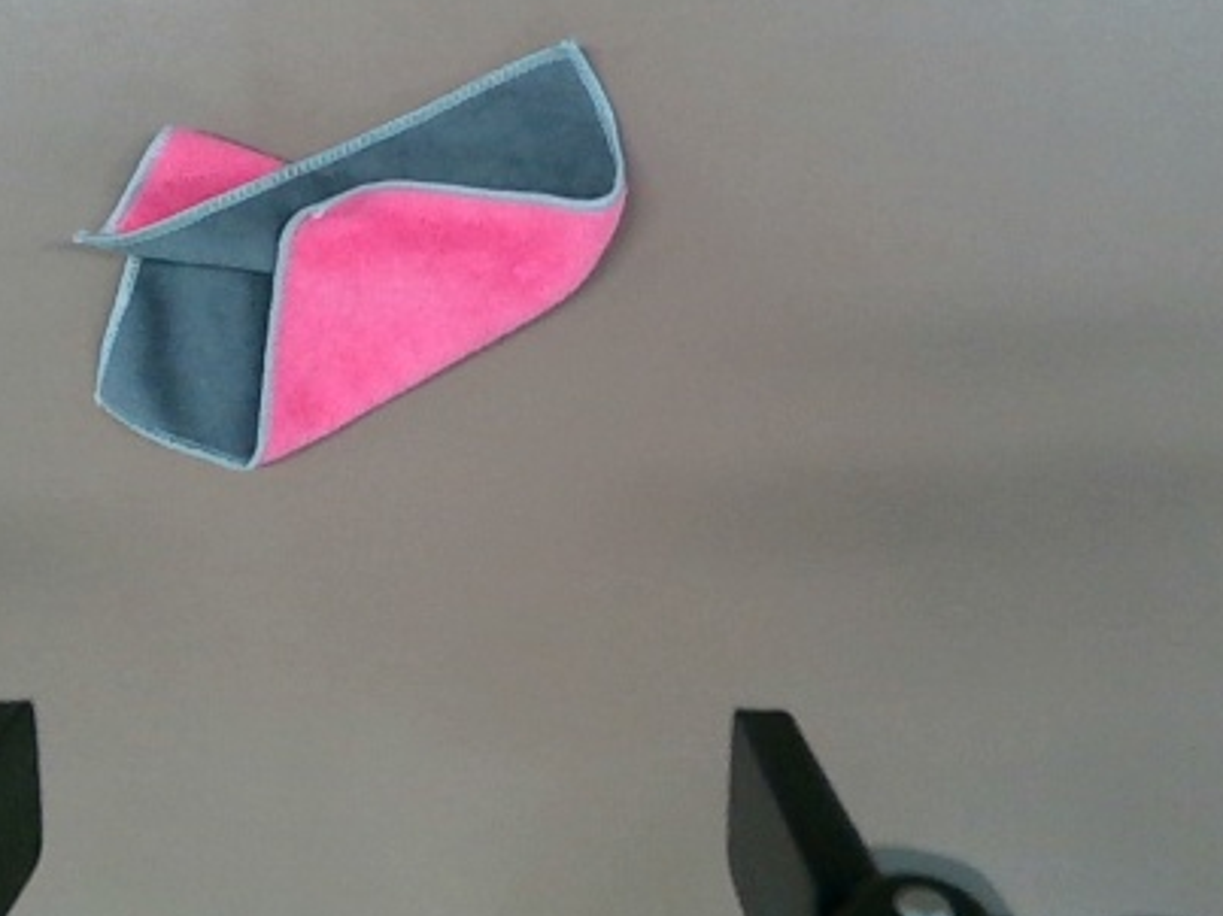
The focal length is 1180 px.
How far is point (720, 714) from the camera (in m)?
0.58
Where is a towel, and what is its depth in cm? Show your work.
Position in the image: (289, 295)
Opposite edges: (111, 318), (619, 210)
Apparent size = √((619 - 111)² + (318 - 210)²) = 519 px
Actual size ≈ 23.8 cm
Distance = focal length · actual size / apparent size = 1180 · 23.8 / 519 = 54.1 cm
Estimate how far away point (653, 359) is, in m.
0.55
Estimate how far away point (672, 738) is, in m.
0.58
